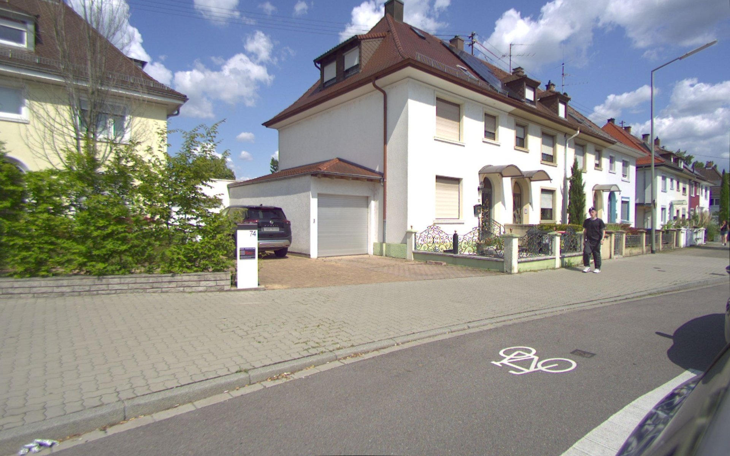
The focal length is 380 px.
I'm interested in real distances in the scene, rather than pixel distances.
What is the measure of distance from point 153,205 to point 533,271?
9194mm

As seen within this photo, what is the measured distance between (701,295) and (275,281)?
9097 mm

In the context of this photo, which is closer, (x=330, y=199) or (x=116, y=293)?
(x=116, y=293)

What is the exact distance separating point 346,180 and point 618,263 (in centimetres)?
938

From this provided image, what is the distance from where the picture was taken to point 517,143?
57.9 ft

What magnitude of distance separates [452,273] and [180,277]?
6.36 meters

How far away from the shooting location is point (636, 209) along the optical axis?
34.0m

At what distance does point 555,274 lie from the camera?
32.2 ft

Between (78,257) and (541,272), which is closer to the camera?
(78,257)

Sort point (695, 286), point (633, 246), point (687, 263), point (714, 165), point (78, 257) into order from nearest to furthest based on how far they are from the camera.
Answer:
point (78, 257), point (695, 286), point (687, 263), point (633, 246), point (714, 165)

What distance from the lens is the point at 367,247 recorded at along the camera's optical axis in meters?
14.3

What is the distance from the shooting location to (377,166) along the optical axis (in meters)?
14.0

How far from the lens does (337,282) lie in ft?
26.5

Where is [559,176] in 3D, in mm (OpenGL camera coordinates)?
(10612, 2431, -20150)

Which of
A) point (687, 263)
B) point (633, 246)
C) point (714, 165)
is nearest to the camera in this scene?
point (687, 263)

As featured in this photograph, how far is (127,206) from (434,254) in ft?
28.1

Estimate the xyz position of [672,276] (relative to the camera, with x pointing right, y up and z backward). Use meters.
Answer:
(8.17, -1.34, -9.88)

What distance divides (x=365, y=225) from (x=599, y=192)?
1841 centimetres

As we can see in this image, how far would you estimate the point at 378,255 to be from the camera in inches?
541

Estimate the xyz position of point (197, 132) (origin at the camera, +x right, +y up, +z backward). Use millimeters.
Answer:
(-3072, 1656, -7124)

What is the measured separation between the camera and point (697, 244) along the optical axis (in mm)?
23693

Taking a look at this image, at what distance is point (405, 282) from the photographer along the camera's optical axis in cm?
819

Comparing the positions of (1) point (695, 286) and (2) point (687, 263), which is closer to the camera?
(1) point (695, 286)
